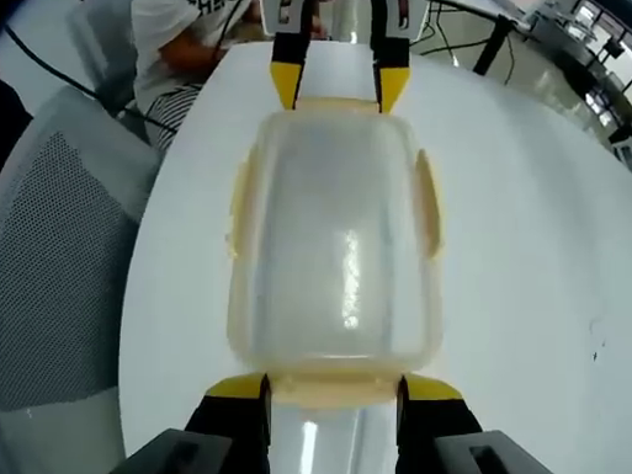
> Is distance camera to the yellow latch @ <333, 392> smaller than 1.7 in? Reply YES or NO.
NO
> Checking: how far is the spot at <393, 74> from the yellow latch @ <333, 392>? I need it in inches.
roughly 7.5 in
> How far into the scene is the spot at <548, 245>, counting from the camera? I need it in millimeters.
roughly 230 mm
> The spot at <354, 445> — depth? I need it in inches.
roughly 6.4 in
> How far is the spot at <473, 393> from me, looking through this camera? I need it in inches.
roughly 6.9 in
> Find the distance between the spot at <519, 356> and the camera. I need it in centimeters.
roughly 18.5 cm
